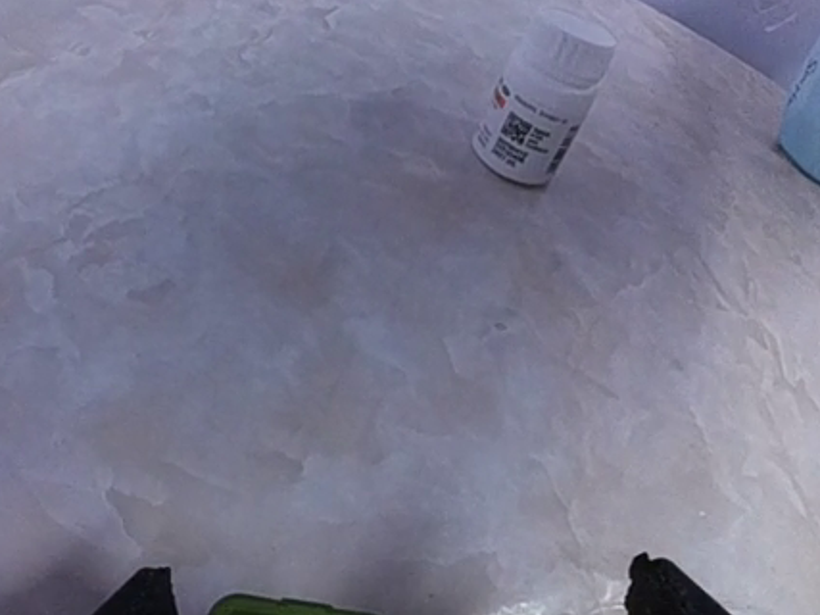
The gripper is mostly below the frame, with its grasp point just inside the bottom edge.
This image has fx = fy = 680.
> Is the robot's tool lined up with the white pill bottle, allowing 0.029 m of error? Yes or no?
No.
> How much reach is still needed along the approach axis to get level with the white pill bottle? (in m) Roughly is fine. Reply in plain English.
Measured along the approach axis, the fingertips are short of the white pill bottle by 0.15 m.
